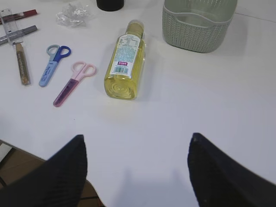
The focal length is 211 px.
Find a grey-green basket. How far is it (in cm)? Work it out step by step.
Location: (198, 19)
Endpoints: (162, 26), (228, 26)
Span in pixels = 228 - 162 = 66 px
True span: about 14.2 cm
Depth = focal length * true span / span in pixels = 211 * 14.2 / 66 = 45.4 cm
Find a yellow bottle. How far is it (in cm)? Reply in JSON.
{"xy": [124, 60], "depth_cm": 39.4}
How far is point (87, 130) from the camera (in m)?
0.373
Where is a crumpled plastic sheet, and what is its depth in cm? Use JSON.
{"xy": [72, 13], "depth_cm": 59.1}
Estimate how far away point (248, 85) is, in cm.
44.7
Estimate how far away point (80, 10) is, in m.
0.601
